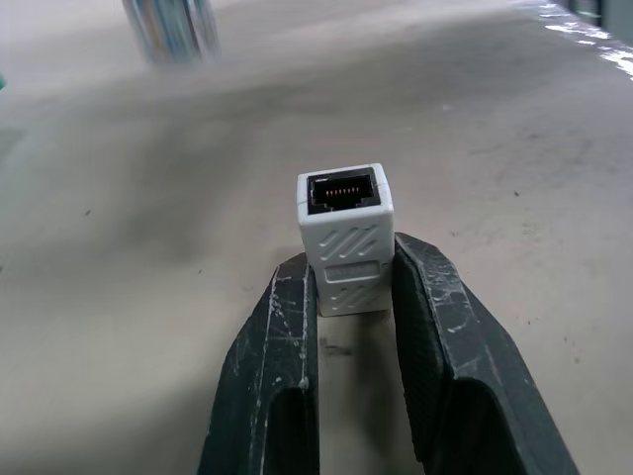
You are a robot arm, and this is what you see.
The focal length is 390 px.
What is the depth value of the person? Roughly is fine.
I don't see a person.
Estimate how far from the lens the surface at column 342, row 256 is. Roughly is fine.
approx. 9 centimeters
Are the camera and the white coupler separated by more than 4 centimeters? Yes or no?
yes
